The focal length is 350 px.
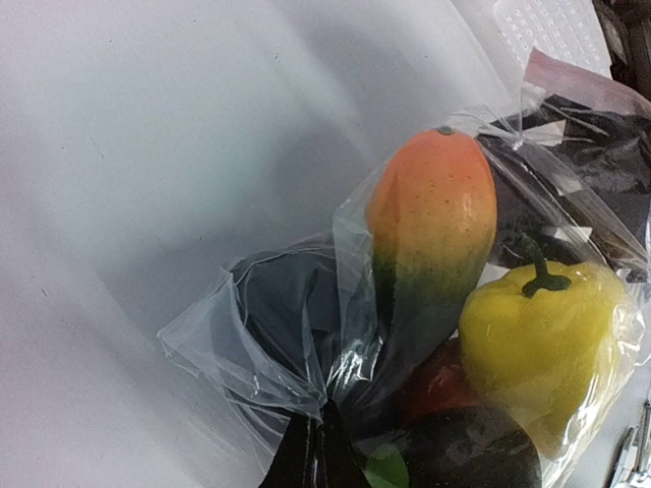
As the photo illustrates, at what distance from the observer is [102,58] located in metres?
0.135

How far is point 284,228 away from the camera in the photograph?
0.173 m

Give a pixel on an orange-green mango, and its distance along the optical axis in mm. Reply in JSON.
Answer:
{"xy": [432, 224], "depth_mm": 129}

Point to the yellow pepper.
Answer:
[544, 325]

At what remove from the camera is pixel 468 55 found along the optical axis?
0.793 feet

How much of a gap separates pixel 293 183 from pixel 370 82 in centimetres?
8.5

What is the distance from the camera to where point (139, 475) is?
13.5cm

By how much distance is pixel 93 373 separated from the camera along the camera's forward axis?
0.131m

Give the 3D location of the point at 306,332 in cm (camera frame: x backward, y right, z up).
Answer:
(-10.9, -0.3, -3.1)

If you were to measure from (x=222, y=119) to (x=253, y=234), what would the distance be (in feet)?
0.195

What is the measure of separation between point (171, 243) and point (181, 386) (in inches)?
2.73

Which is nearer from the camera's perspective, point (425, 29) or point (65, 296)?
point (65, 296)

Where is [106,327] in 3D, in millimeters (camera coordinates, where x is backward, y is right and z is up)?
(-135, -96, -41)

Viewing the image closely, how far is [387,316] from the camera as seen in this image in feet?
0.393

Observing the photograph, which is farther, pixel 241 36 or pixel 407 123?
pixel 407 123

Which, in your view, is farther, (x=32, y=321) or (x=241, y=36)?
(x=241, y=36)

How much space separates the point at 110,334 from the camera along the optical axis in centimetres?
13.6

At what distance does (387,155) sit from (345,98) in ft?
0.137

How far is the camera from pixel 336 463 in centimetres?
6.3
